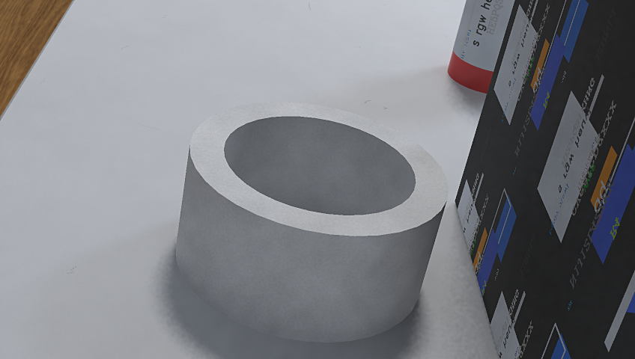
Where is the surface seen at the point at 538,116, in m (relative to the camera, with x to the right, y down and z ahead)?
(0.083, -0.024, 0.366)

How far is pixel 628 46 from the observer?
0.293 m

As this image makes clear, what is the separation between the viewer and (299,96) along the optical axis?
540 millimetres

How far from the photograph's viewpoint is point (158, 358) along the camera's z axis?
335mm

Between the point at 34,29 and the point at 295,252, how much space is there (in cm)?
239.5

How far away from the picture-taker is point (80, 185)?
421mm

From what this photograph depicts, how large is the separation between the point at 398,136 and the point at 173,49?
0.666ft

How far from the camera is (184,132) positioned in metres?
0.480

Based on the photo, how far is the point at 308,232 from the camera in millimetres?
334

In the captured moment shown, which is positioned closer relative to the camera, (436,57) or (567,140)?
(567,140)

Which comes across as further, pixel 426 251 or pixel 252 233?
pixel 426 251

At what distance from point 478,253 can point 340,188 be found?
6.6 centimetres

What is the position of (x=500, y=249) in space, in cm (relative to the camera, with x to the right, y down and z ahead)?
(7.3, 2.8, 38.7)

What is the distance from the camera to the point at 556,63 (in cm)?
35.4

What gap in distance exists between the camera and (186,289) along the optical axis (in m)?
0.371

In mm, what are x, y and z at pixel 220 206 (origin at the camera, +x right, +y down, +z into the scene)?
(-35, 9, 345)

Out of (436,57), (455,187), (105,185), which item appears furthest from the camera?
(436,57)

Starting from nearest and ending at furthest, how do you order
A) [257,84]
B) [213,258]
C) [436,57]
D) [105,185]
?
[213,258], [105,185], [257,84], [436,57]

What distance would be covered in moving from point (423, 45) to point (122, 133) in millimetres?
253

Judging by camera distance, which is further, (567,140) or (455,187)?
(455,187)

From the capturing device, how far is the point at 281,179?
16.66 inches

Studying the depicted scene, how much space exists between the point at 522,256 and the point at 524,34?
0.096m

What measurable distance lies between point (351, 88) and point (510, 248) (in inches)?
8.33
